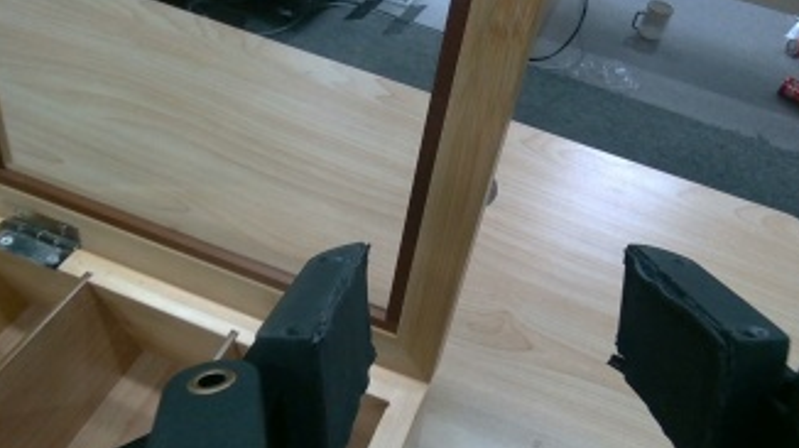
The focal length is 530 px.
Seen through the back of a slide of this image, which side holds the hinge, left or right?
right

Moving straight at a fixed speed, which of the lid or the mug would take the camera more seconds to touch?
the mug

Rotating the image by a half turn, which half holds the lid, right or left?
right

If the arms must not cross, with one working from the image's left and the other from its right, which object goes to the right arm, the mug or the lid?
the mug

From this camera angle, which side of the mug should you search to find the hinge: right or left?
left

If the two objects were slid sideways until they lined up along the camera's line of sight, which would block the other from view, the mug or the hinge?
the hinge

